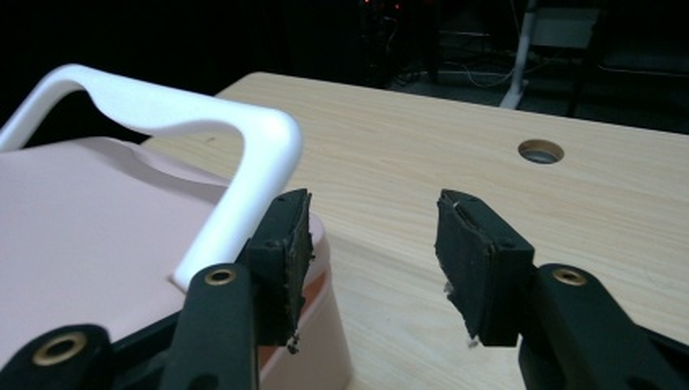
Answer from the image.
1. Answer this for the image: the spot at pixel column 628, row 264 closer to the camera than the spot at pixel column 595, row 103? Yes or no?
yes
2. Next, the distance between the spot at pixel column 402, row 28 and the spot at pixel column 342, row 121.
62.9 in
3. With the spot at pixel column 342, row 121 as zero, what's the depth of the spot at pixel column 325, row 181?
-3.9 in
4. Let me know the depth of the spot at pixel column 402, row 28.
74.3 in
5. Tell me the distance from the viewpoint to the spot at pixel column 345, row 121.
20.8 in
